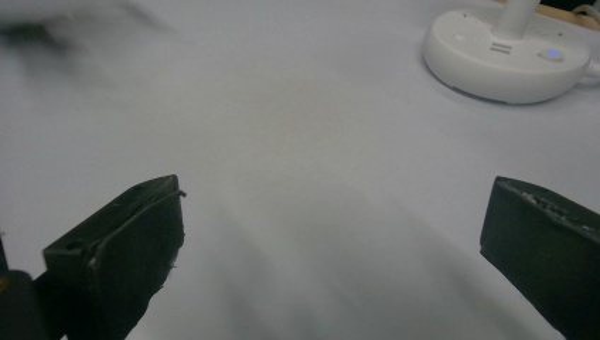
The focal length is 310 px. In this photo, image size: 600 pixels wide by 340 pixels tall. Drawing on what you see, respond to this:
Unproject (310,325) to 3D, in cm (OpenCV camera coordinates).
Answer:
(0.5, 6.6, 13.0)

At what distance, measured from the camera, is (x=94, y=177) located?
0.609 ft

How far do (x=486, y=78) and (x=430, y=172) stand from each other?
0.305 ft

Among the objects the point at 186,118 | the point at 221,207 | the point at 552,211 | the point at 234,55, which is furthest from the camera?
the point at 234,55

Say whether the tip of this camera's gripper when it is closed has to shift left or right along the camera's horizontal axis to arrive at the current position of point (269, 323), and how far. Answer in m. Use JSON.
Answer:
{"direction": "left", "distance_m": 0.022}

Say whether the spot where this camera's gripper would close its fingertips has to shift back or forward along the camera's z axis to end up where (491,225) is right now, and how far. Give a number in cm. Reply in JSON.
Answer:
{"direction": "back", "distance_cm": 2.9}

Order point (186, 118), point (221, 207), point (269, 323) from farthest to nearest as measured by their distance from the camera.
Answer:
1. point (186, 118)
2. point (221, 207)
3. point (269, 323)

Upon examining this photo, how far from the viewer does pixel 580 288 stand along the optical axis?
6.2cm

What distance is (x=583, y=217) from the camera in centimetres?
6.6

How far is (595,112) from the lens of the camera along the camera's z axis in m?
0.225

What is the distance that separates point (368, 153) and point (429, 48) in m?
0.122

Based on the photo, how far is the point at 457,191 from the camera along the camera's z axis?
177mm

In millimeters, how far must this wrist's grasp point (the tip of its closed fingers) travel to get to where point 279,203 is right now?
65

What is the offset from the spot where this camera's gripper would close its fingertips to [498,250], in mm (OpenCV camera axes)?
(44, 15, -31)

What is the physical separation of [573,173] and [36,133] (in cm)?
35.2

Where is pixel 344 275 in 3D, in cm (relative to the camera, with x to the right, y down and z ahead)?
(2.1, 5.0, 14.4)

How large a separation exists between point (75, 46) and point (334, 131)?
271 millimetres

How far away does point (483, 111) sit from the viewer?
227 mm

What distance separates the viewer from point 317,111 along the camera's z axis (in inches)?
8.98

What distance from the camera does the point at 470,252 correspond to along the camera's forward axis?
15.1cm

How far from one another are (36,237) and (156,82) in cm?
14.4

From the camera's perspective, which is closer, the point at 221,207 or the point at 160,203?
the point at 160,203

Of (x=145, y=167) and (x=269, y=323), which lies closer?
(x=269, y=323)

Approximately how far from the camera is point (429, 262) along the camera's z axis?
148 mm

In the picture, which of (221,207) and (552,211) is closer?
(552,211)

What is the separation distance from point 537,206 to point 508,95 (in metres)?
0.189

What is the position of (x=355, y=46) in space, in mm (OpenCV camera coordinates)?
(54, -119, 296)
